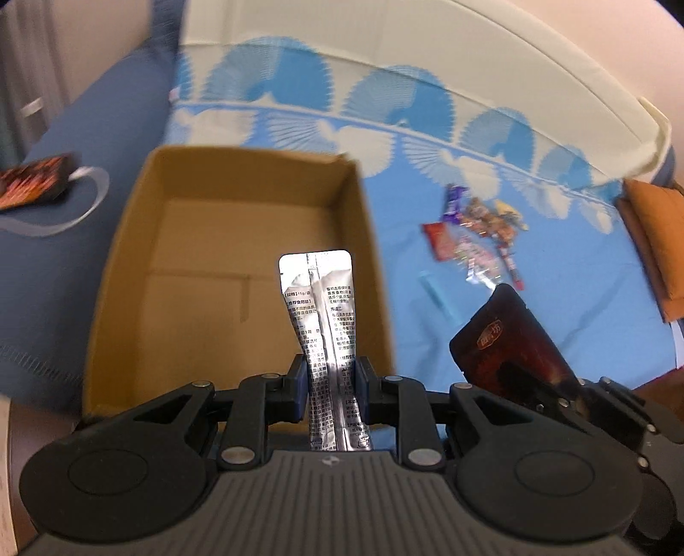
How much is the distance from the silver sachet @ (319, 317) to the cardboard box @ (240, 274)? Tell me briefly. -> About 27.3 centimeters.
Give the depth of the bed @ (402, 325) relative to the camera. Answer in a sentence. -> That's 44.1 centimeters.
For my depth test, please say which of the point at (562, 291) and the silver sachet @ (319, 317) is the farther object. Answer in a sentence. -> It would be the point at (562, 291).
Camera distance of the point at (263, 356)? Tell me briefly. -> About 35.6 centimeters.
